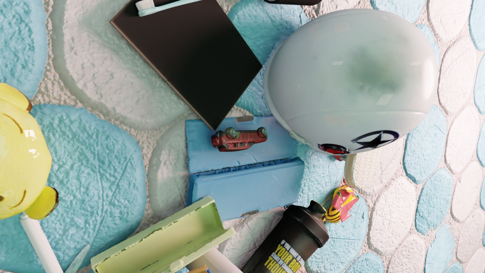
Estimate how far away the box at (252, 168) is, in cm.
58.8
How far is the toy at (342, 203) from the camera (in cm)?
76.3
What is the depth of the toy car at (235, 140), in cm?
53.8
